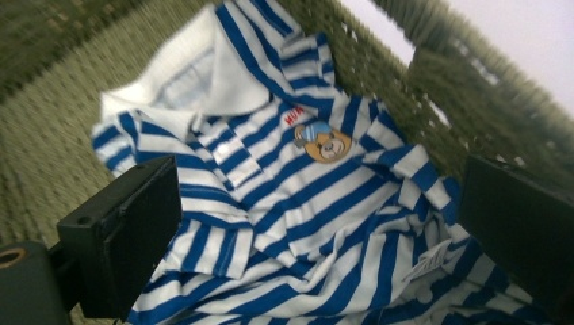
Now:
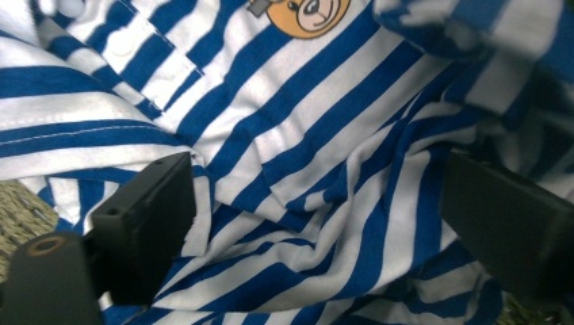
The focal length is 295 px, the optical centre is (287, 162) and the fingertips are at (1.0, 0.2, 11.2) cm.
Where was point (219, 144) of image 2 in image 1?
[263, 213]
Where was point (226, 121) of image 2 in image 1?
[270, 200]
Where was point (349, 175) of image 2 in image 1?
[336, 241]
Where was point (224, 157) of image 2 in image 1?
[264, 221]
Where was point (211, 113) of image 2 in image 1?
[263, 194]
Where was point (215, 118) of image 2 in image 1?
[264, 197]
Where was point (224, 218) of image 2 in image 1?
[256, 260]
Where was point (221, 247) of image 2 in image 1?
[251, 278]
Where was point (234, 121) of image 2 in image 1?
[275, 201]
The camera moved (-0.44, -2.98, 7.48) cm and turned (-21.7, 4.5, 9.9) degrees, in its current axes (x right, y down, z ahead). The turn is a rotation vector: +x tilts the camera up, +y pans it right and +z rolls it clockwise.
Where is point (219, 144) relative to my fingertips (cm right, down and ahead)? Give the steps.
Same point in image 1: (263, 213)
Lens distortion: small
With the camera's turn undone = (263, 213) rotated by (21.7, -4.5, -9.9) degrees = (239, 106)
Disparity in y = 106 − 144 = -38 px
Pixels from centre = 106 − 162 = -56 px
Depth = (focal length × move down − pixels from centre × move ahead) / disparity = (295 × (-2.98) − (-56) × 7.48) / (-38) = (-879.1 − (-418.88)) / (-38) = -460.22 / (-38) = 12.1 cm
Right of the camera = (x − centre x) × depth / focal length = (219 − 287) × 12.1 / 295 = -2.8 cm
Down from the camera = (y − centre y) × depth / focal length = (144 − 162) × 12.1 / 295 = -0.7 cm
Offset = (right, down, depth) − fingertips = (-2.8, -0.7, 12.1) − (1.0, 0.2, 11.2) = (-3.8, -0.9, 0.9) cm
Between the fingers? maybe
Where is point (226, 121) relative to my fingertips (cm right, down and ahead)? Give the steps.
Same point in image 1: (270, 200)
Lens distortion: small
With the camera's turn undone = (270, 200) rotated by (21.7, -4.5, -9.9) degrees = (243, 91)
Disparity in y = 91 − 121 = -30 px
Pixels from centre = 91 − 162 = -71 px
Depth = (focal length × move down − pixels from centre × move ahead) / disparity = (295 × (-2.98) − (-71) × 7.48) / (-30) = (-879.1 − (-531.08)) / (-30) = -348.02 / (-30) = 11.6 cm
Right of the camera = (x − centre x) × depth / focal length = (226 − 287) × 11.6 / 295 = -2.4 cm
Down from the camera = (y − centre y) × depth / focal length = (121 − 162) × 11.6 / 295 = -1.6 cm
Offset = (right, down, depth) − fingertips = (-2.4, -1.6, 11.6) − (1.0, 0.2, 11.2) = (-3.4, -1.8, 0.4) cm
Between the fingers? maybe
